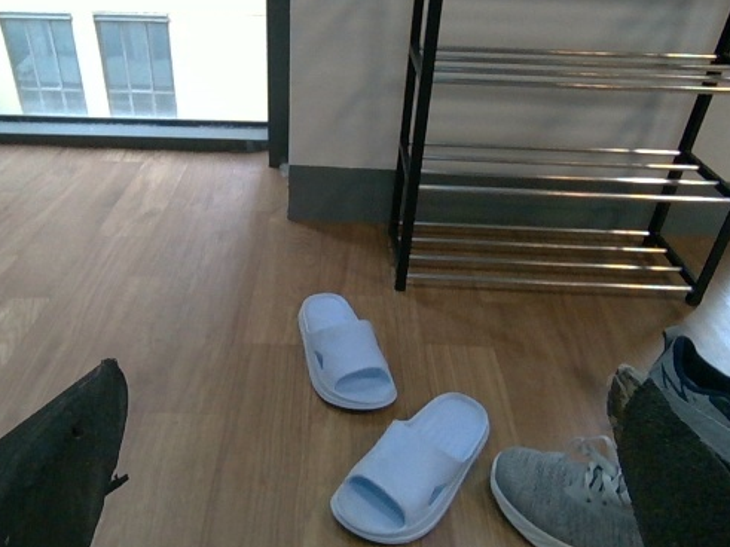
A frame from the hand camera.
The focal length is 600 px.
**Question:** For someone standing opposite the camera and facing it, is the grey sneaker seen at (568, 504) to their left or right of the slipper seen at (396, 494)?
**Answer:** Left

**Question:** Hit the grey sneaker sideways toward the farthest side edge of the frame. Which way is that, left or right?
**Answer:** Left

